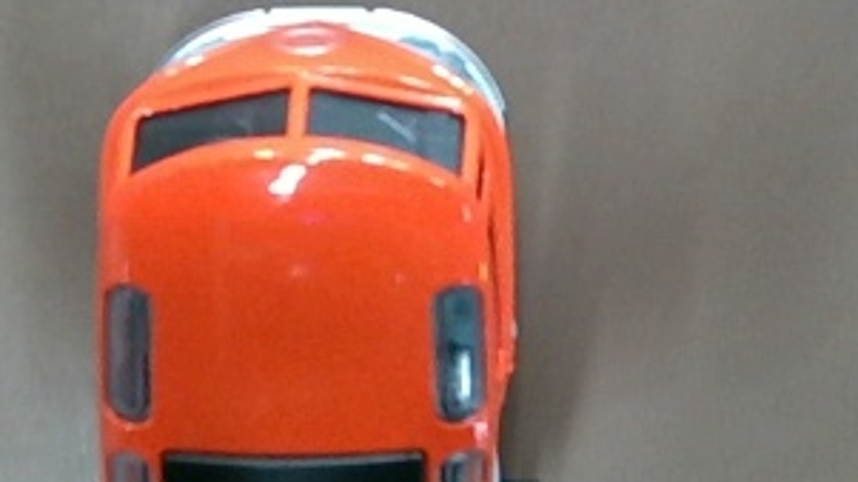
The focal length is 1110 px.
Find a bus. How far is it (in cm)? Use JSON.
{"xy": [306, 318], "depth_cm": 11.0}
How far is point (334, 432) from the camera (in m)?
0.112
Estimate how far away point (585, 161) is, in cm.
16.1
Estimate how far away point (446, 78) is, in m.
0.124
